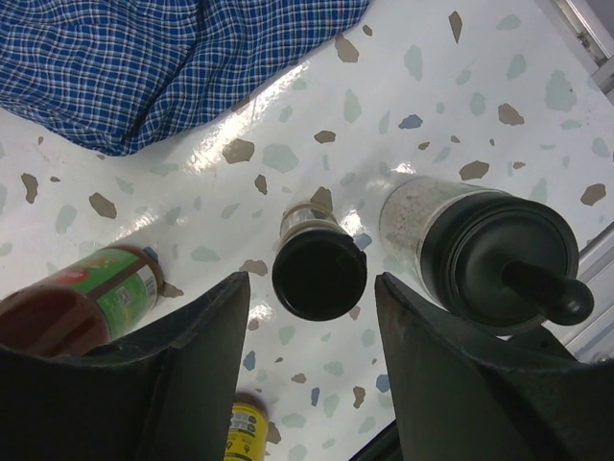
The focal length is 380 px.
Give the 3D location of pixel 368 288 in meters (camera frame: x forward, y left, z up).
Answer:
(0.274, -0.039, -0.038)

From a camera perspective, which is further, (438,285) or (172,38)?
(172,38)

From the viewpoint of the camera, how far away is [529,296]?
13.9 centimetres

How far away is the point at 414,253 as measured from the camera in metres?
0.19

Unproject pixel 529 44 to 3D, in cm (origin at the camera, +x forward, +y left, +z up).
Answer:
(24.5, -14.1, 12.6)

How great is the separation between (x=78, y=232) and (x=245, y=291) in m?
0.18

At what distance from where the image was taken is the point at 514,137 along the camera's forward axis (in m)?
0.26

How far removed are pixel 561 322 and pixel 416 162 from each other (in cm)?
15.2

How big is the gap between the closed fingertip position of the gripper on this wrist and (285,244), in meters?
0.02

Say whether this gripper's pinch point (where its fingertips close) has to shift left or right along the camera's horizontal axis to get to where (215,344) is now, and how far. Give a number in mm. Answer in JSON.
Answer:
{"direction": "left", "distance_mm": 25}

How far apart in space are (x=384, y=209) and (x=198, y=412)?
0.20 m

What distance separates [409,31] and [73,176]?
0.780ft

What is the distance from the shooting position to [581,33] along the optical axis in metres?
0.26

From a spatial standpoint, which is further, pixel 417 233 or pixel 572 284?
pixel 417 233

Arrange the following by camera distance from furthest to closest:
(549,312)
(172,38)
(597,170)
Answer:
1. (597,170)
2. (172,38)
3. (549,312)

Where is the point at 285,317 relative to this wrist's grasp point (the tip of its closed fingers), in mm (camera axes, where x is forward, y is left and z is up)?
(126, 20, -41)

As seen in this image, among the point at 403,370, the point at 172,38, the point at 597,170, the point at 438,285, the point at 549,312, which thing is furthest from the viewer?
the point at 597,170

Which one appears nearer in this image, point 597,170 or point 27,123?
point 27,123

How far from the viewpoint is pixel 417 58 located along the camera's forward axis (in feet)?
0.80

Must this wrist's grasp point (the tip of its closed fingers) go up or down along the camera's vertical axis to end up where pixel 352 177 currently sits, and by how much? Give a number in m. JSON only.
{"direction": "up", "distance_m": 0.058}

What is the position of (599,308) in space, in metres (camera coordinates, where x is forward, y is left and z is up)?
(0.286, -0.219, -0.056)

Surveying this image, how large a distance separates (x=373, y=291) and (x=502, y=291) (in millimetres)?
121

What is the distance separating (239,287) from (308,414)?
0.672 ft

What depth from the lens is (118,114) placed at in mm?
197

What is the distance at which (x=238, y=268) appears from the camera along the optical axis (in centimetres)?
26.6

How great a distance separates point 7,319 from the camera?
14.9cm

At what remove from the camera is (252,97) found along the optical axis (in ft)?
0.80
